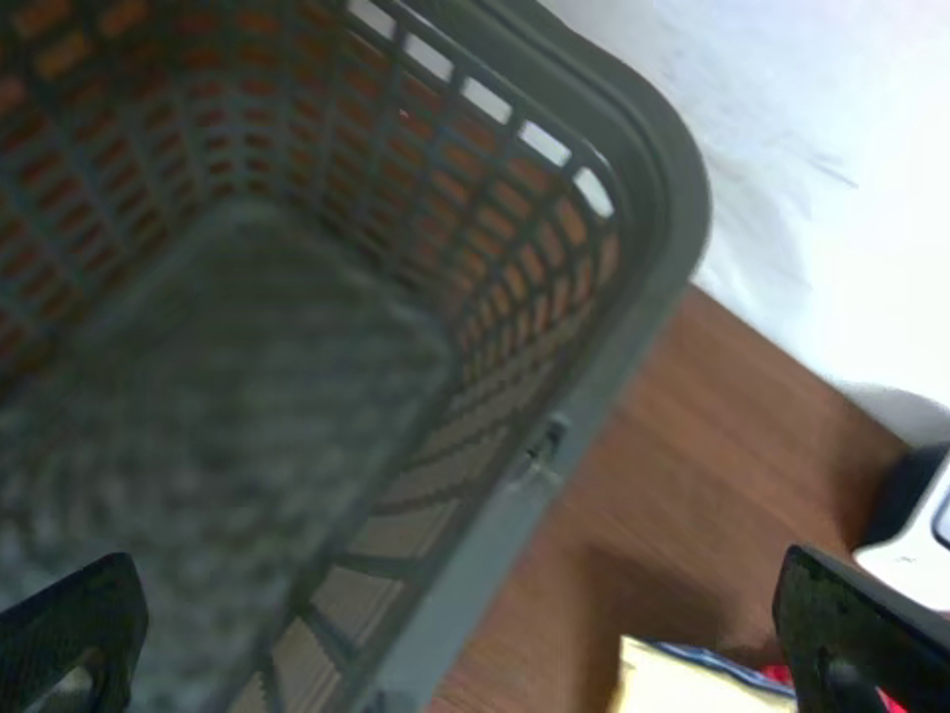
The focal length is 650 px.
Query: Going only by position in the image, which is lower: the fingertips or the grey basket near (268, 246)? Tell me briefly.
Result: In the image, the fingertips appear lower than the grey basket near (268, 246).
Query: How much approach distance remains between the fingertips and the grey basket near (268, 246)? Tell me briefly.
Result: Around 40.4 cm forward.
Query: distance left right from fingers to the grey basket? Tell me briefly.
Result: About 15.0 cm to the left, I think.
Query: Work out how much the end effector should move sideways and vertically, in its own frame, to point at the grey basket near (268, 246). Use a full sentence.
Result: Move the gripper 15.0 cm to the left and 6.7 cm down.
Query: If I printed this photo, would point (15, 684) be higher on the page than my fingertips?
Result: No.
